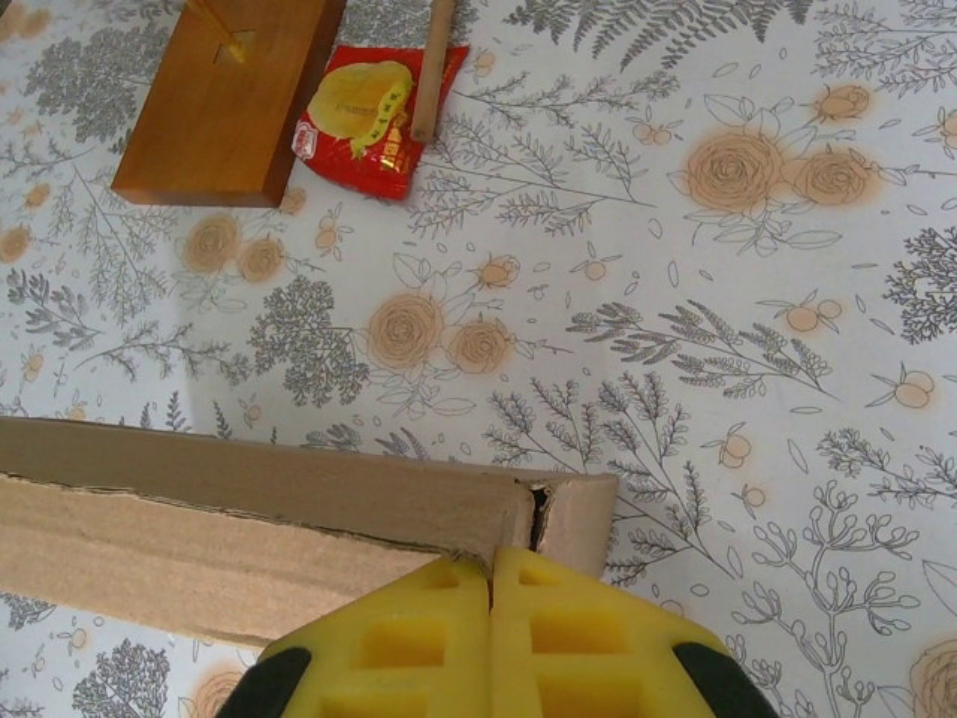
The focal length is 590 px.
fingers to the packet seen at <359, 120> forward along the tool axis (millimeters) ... 272
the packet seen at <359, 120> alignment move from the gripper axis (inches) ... 2.6 to the left and 2.2 up
